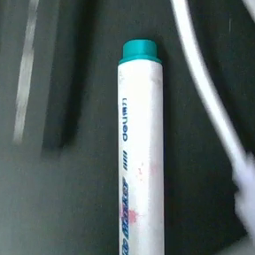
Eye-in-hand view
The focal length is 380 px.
(1) How far does the point at (211, 224) sit from the point at (29, 235)? Use cm.
Solution: approximately 5.5 cm
(2) How far is the white marker at (141, 185) from where the picture was taken? Use cm.
Solution: approximately 10.6 cm
(3) So is the point at (224, 98) further from the camera than 20 cm, would you say?
Solution: no
(4) Is the separation between the point at (29, 235) and the camera under 30 cm?
Solution: yes
